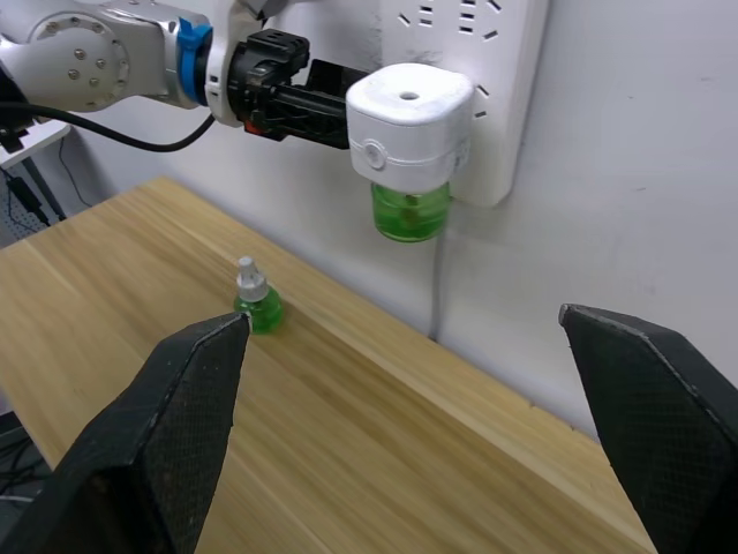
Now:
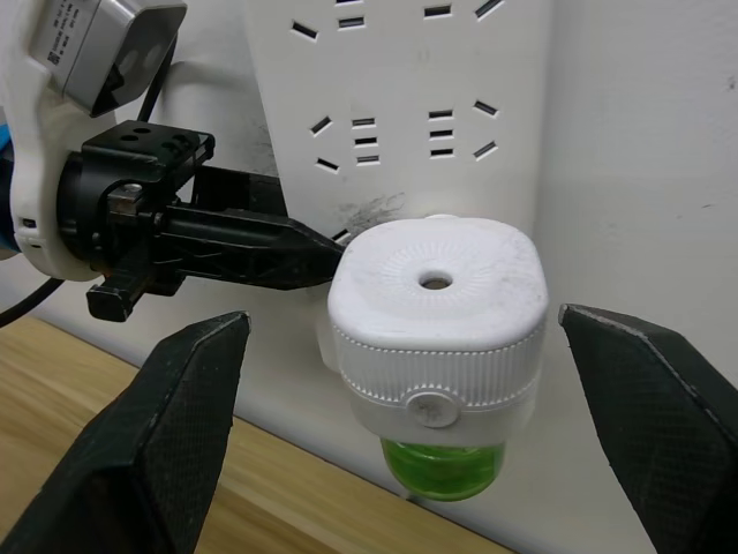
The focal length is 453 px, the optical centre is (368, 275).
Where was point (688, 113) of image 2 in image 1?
out of view
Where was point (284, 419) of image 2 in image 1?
[362, 282]
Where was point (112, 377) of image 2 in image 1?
[234, 233]
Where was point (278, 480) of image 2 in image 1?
[350, 320]
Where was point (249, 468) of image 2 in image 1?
[330, 308]
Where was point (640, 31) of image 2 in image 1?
out of view
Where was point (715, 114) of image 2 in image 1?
out of view
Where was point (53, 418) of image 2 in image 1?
[190, 254]
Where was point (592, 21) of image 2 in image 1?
out of view
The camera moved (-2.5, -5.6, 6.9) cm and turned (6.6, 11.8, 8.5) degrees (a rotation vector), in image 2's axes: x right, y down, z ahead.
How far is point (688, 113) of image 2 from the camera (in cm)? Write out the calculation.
Match in image 1: out of view, so can't triangulate
Estimated depth ≈ 15.4 cm
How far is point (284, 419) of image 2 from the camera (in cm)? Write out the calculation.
Match in image 1: (362, 282)
Lens distortion: small
With the camera's turn undone = (362, 282) rotated by (-6.6, -11.8, -8.5) degrees = (272, 343)
Shift in y = 343 - 419 = -76 px
Pixels from centre = 343 - 275 = 68 px
Depth = (focal length · move down - pixels from centre · move ahead) / shift = (453 · (-5.6) - 68 · 6.9) / (-76) = (-2536.8 - 469.2) / (-76) = -3006 / (-76) = 39.6 cm
